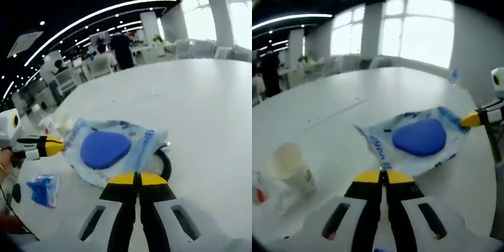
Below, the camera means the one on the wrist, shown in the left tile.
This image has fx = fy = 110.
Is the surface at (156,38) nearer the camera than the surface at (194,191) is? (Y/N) N.
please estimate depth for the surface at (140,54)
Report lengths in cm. 262.5 centimeters.
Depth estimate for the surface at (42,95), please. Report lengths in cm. 352.7 centimeters.
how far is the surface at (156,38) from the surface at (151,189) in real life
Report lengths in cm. 350.6 centimeters.
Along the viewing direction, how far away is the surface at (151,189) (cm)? 7.4 centimeters.
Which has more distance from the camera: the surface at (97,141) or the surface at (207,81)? The surface at (207,81).
